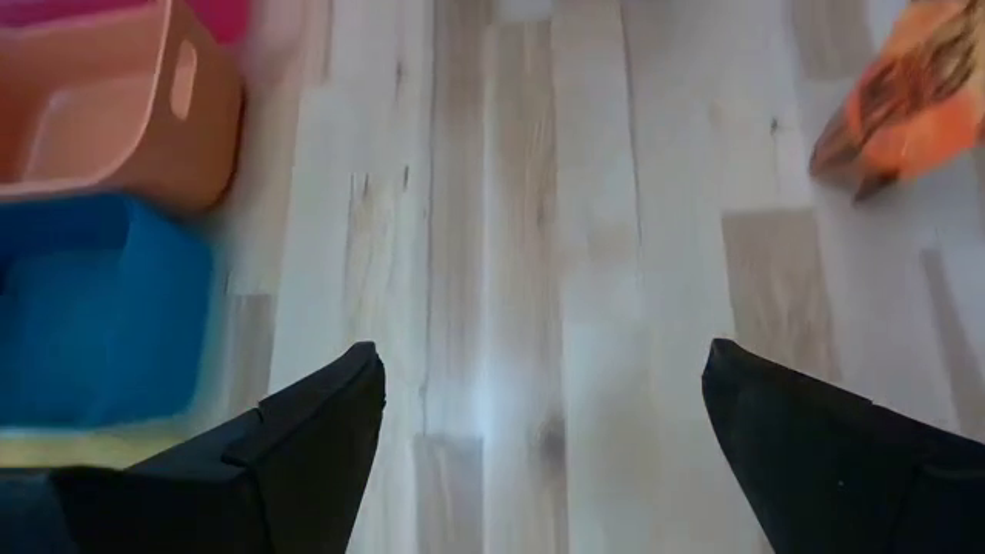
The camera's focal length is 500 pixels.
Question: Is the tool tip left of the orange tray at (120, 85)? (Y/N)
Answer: N.

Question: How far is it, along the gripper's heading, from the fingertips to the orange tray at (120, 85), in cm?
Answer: Around 30.7 cm.

